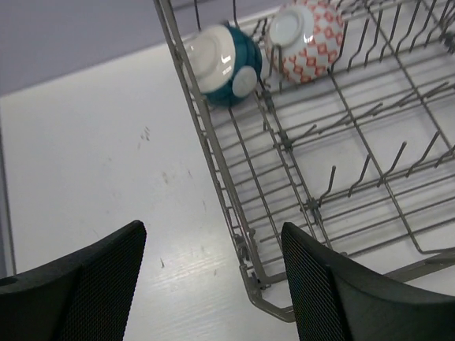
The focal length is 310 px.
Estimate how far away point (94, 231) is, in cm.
48.1
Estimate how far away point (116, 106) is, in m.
0.54
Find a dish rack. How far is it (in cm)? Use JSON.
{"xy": [357, 155], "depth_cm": 48.0}
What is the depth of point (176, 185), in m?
0.49
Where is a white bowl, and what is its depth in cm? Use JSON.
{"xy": [307, 27], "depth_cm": 40.3}
